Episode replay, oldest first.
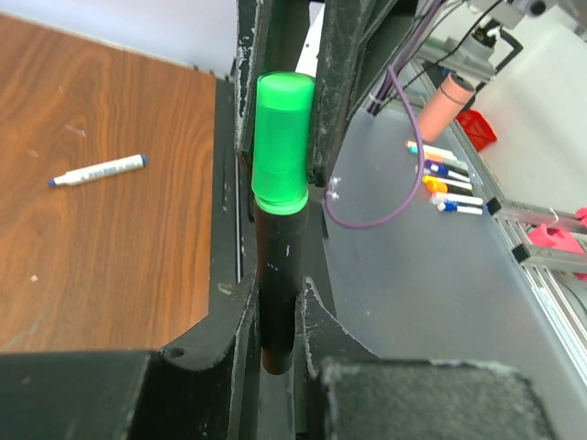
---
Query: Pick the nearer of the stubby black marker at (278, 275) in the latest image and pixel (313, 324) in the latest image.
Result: pixel (313, 324) in the latest image
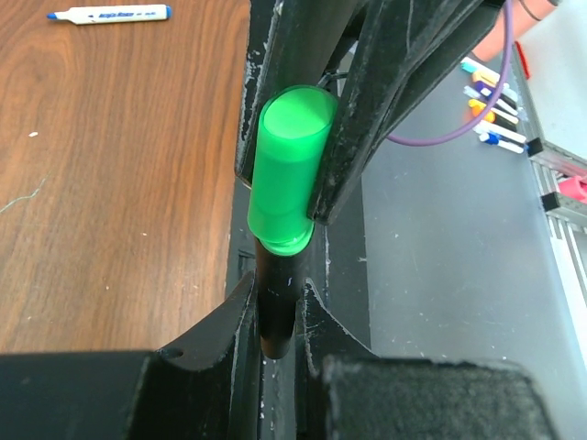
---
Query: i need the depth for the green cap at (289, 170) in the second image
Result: 7.4 cm
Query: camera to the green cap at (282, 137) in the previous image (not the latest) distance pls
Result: 9.7 cm
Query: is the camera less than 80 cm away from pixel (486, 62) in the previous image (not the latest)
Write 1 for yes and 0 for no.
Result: 0
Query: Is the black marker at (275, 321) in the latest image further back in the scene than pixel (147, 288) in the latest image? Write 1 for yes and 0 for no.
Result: 0
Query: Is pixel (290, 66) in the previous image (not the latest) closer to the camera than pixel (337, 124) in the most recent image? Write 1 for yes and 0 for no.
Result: 0
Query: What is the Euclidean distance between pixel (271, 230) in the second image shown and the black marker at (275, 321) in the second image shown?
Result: 4.5 cm
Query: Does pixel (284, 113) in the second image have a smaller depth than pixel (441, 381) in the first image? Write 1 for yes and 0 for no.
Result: 0
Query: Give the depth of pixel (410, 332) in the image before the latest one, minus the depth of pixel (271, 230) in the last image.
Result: 36.3 cm
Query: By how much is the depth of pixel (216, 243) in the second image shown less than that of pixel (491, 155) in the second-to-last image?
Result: 227.7 cm
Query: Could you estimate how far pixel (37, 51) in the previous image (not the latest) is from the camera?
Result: 51.2 cm
